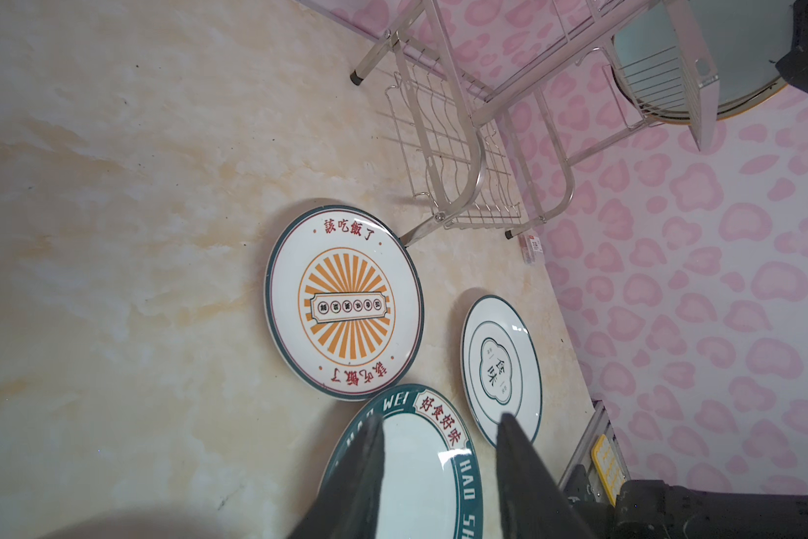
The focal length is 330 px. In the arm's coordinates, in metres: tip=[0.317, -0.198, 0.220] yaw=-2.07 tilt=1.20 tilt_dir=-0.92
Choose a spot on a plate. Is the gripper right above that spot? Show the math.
Plate: pixel (344, 304)
Spot straight below the gripper: (199, 451)
Offset right in the picture: about 0.085 m
Offset up in the picture: about 0.118 m
Picture right, in the arm's axes = (cos(yaw), sin(yaw)) = (cos(-2.07), sin(-2.07)) = (-0.479, -0.878)
Picture up, in the arm's axes = (-sin(yaw), cos(yaw)) = (0.878, -0.479)
Move = offset right * picture right + offset up * picture up = 0.085 * (-0.479, -0.878) + 0.118 * (0.878, -0.479) = (0.063, -0.131) m
New position = tip + move = (0.317, -0.198) + (0.063, -0.131) = (0.380, -0.329) m
Length of the move = sqrt(0.063^2 + (-0.131)^2) = 0.145 m
Lined up (within 0.02 m)? 0.145 >= 0.02, so no
